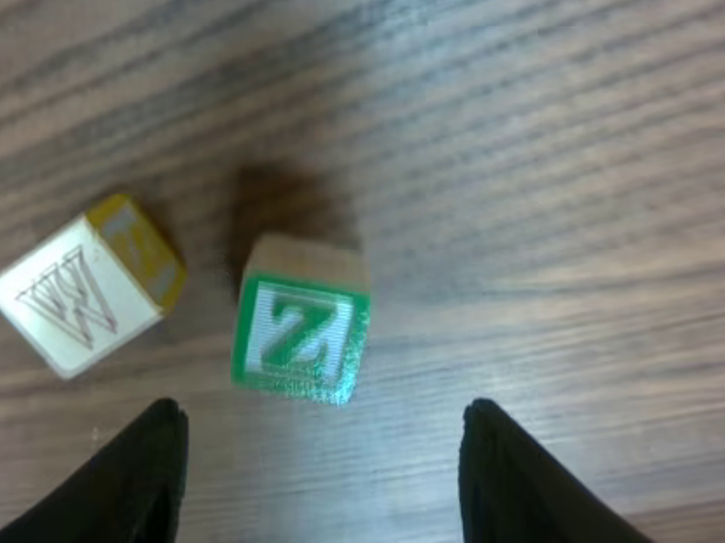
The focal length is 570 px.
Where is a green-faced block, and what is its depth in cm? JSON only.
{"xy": [304, 283], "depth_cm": 12.9}
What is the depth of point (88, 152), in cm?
15.2
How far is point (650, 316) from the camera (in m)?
0.164
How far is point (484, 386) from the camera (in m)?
0.170
